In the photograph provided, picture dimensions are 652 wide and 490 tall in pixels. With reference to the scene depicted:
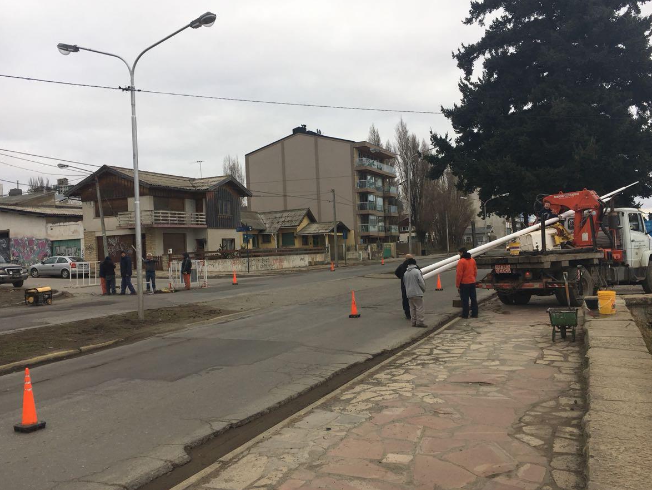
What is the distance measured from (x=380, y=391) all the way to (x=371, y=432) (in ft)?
5.13

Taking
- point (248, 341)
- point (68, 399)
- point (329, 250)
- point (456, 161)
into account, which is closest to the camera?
point (68, 399)

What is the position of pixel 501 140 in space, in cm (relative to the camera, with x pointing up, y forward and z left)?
(562, 2883, -946)

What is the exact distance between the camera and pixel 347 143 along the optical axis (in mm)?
63714

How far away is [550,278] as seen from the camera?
13.8 metres

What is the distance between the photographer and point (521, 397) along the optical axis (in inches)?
247

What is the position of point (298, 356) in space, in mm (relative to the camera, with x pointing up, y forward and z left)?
(-1935, 9248, 480)

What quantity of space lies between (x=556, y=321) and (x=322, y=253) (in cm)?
4155

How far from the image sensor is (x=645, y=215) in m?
16.9

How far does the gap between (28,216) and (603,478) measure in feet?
166

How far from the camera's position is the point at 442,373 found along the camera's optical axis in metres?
7.66

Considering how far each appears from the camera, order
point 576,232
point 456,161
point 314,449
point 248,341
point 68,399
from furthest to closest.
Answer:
point 456,161, point 576,232, point 248,341, point 68,399, point 314,449

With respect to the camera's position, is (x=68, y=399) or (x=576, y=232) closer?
(x=68, y=399)

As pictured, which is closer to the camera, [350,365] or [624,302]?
[350,365]

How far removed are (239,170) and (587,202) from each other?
219ft

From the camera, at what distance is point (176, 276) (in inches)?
1011

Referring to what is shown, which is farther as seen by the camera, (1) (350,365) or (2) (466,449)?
(1) (350,365)

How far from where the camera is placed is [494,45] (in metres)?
30.4

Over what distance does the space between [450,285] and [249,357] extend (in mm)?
14409

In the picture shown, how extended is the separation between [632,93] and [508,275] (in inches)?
780

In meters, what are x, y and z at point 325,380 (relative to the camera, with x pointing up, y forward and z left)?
(-1.95, 7.67, 0.01)

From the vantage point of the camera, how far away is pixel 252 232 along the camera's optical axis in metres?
57.0

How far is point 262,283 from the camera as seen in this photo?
2661 centimetres
